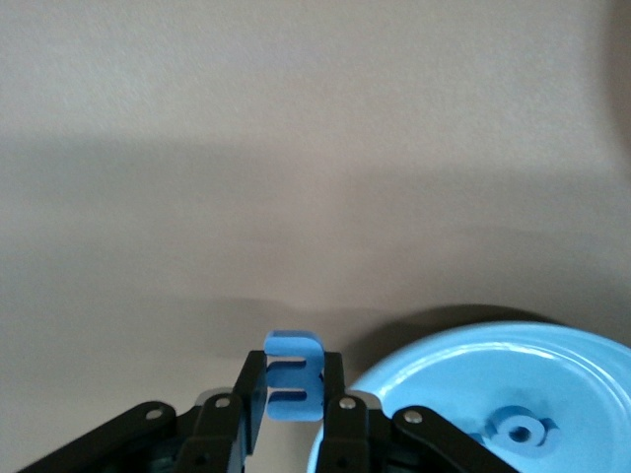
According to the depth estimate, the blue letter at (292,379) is 6.0 inches from the camera.
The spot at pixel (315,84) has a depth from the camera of 6.7 inches.
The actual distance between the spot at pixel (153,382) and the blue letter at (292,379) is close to 4.4 inches.
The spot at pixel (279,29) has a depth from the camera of 6.5 inches.
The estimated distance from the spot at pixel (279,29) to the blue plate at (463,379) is 7.6 inches.
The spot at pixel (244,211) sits 7.4 inches from the camera.
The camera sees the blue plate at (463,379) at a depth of 7.8 inches.
